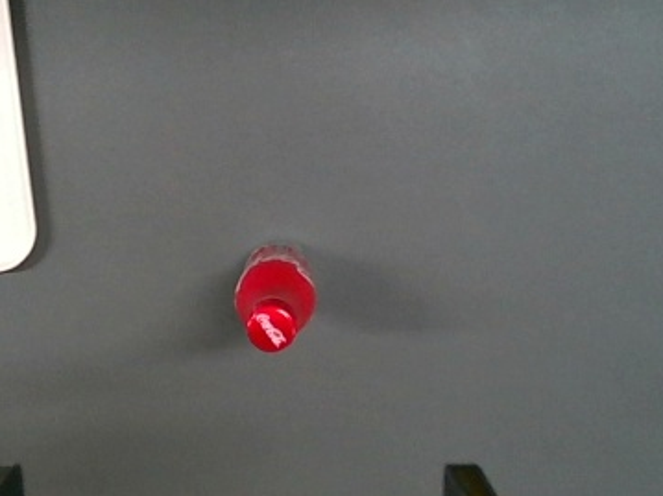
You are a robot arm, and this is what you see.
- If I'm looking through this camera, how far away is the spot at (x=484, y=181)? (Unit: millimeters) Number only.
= 587
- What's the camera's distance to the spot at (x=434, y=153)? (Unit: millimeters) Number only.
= 581
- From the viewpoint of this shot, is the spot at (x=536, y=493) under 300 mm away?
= no
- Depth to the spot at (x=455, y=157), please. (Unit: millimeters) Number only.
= 583
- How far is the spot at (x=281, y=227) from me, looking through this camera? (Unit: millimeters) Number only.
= 580
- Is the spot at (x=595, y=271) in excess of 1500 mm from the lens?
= no
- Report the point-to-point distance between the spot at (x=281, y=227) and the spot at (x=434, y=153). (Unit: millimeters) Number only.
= 137
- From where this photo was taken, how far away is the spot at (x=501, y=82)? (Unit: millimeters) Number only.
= 578
